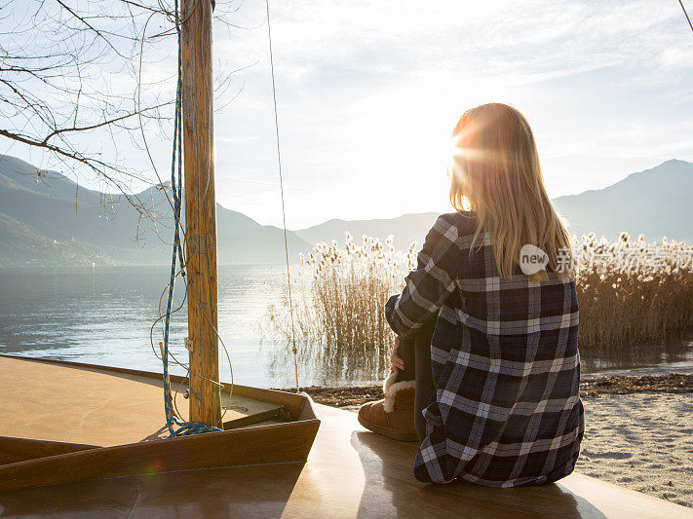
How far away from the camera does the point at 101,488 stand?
1.63 metres

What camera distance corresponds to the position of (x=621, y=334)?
7425 millimetres

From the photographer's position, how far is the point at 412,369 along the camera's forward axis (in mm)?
1910

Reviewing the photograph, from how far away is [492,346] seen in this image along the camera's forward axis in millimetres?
1500

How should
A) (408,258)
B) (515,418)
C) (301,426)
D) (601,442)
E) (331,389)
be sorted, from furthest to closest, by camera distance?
(408,258), (331,389), (601,442), (301,426), (515,418)

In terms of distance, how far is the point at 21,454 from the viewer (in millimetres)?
1771

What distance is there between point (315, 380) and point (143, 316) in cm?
988

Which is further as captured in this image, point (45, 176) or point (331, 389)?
point (331, 389)

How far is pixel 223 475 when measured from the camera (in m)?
1.72

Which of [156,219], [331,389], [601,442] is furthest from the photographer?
[331,389]

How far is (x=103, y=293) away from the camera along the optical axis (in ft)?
82.3

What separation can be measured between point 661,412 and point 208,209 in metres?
3.20

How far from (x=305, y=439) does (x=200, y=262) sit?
0.66 metres

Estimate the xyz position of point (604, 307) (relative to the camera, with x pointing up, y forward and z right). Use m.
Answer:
(-0.62, 7.46, 3.34)

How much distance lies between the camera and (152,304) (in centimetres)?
1928

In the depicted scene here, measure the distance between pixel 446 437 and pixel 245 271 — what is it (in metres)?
66.6

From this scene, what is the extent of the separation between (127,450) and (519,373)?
1.12m

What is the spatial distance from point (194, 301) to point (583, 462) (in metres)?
1.91

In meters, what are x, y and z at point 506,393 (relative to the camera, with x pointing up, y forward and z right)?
(-0.35, 1.49, 0.41)

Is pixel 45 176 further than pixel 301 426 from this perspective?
Yes

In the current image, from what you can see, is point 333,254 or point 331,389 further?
point 333,254

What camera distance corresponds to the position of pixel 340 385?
5.62 meters

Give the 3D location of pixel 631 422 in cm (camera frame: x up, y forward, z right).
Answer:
(-96, 342, 168)
